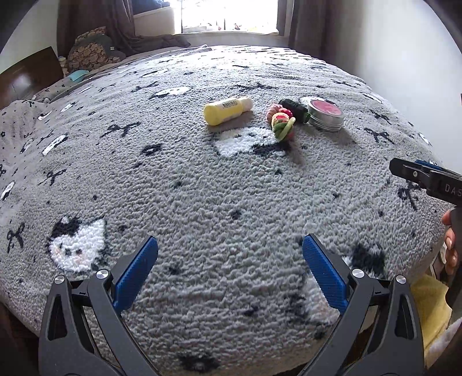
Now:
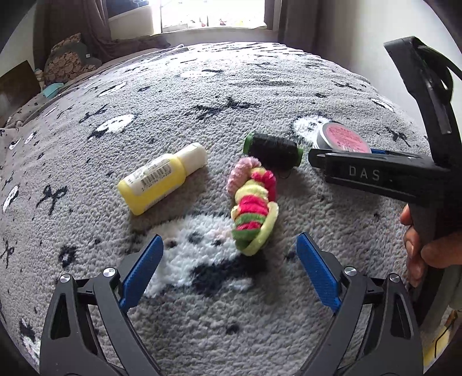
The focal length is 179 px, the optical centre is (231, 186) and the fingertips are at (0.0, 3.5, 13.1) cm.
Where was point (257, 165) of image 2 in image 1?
[282, 107]
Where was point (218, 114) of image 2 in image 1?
[252, 90]
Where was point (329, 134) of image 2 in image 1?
[316, 104]
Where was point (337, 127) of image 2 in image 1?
[325, 102]
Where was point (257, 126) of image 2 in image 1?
[278, 97]
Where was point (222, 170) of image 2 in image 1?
[261, 112]
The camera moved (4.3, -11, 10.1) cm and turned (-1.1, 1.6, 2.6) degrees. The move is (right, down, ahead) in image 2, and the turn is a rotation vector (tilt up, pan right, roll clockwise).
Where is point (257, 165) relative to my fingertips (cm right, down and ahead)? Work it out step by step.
In image 1: (282, 107)
Lens distortion: too large to triangulate
Depth ≈ 14.3 cm
Right of the camera = (x − centre x) × depth ÷ focal length = (257 − 231) × 14.3 ÷ 179 = 2.1 cm
Down from the camera = (y − centre y) × depth ÷ focal length = (165 − 186) × 14.3 ÷ 179 = -1.7 cm
Offset = (right, down, depth) − fingertips = (2.1, -1.7, 14.3) − (0.0, 3.5, 13.1) = (2.1, -5.2, 1.2) cm
Would the fingertips close on that exact spot? no
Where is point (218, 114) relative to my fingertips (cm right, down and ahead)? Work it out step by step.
In image 1: (252, 90)
Lens distortion: too large to triangulate
Depth ≈ 22.7 cm
Right of the camera ≈ -1.8 cm
Down from the camera ≈ -9.7 cm
Offset = (right, down, depth) − fingertips = (-1.8, -9.7, 22.7) − (0.0, 3.5, 13.1) = (-1.8, -13.2, 9.6) cm
Would the fingertips close on that exact spot? no
